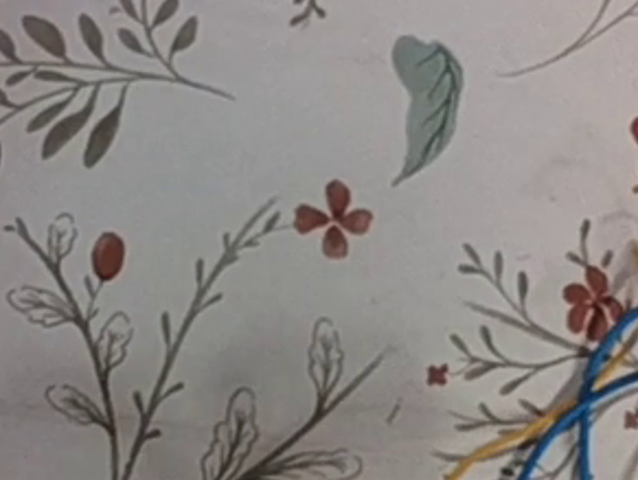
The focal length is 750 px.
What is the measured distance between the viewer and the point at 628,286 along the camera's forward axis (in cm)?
13.1

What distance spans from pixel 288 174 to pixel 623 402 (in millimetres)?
73

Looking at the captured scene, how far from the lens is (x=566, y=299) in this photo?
12.9cm

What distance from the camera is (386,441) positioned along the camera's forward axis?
0.122 m

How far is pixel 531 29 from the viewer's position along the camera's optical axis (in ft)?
0.451

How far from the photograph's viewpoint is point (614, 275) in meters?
0.131

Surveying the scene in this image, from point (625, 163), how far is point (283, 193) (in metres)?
0.066

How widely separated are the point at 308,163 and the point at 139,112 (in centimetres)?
3.1

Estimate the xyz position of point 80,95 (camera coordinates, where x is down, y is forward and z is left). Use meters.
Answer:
(-0.026, 0.126, 0.042)

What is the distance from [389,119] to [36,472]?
0.283 ft

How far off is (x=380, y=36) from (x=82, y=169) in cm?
5.8

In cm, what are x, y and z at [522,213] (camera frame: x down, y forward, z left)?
(-0.5, 13.1, -3.7)

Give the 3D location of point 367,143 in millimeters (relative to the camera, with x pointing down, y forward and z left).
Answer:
(-17, 130, -8)

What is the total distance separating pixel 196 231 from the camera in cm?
12.4

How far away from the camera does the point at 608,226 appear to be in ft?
0.434

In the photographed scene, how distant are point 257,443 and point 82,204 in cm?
5.0

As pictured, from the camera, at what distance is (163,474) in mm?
117

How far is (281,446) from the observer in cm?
12.0
